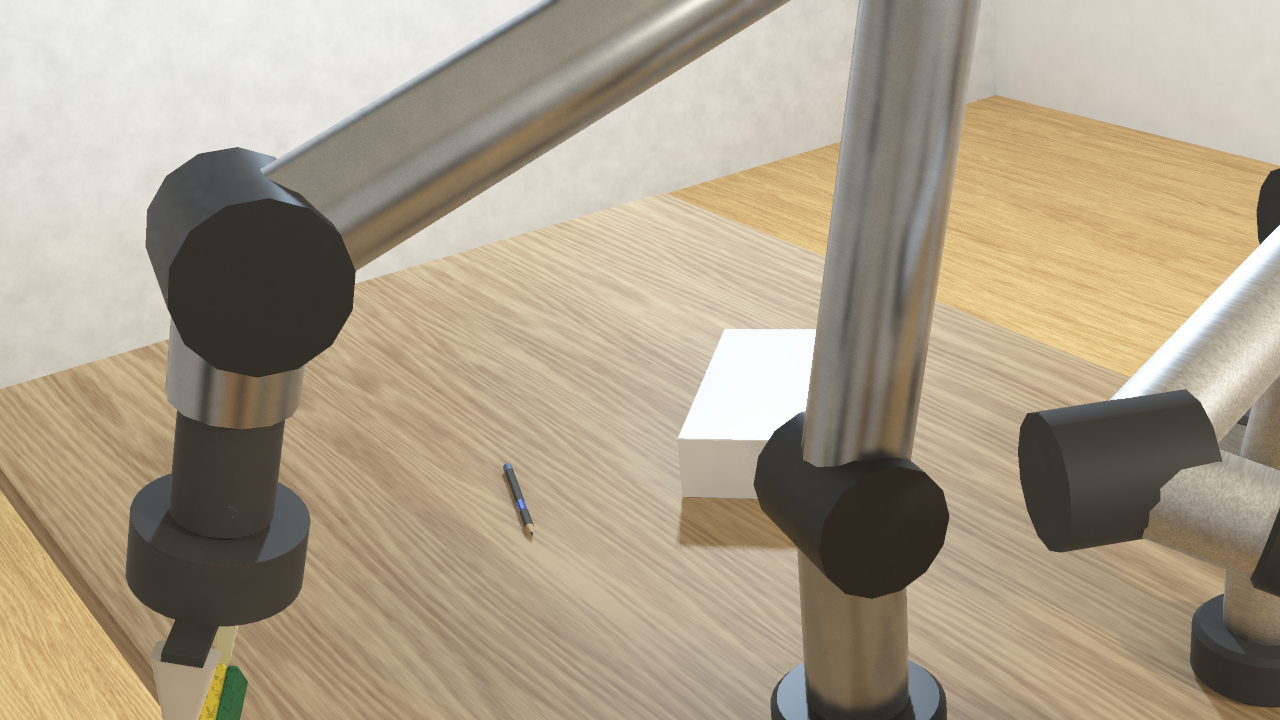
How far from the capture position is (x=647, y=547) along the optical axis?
1.293m

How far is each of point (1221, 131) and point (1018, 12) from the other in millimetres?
801

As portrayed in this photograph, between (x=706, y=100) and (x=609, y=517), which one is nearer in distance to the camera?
(x=609, y=517)

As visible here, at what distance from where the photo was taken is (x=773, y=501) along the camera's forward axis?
0.990 m

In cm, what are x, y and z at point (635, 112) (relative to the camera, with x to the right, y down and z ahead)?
(-1.2, -67.1, 472.5)

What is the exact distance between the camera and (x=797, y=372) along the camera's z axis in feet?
4.687

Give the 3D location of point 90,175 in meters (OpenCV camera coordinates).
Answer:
(-1.245, -0.418, 3.951)

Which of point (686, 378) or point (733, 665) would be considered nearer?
point (733, 665)

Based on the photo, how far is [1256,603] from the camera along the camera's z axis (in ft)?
3.426

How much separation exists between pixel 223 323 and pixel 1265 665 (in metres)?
0.657

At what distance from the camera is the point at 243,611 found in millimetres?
817

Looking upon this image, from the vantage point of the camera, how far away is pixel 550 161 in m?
4.621

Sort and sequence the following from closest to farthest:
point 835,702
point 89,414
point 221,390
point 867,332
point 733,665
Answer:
point 221,390 < point 867,332 < point 835,702 < point 733,665 < point 89,414

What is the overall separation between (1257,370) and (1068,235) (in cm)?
357.5

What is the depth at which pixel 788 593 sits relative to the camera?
3.997 ft

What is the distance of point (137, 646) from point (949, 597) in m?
0.569

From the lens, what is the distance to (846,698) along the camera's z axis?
3.309ft

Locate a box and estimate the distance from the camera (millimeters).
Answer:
(742, 408), 1376 millimeters
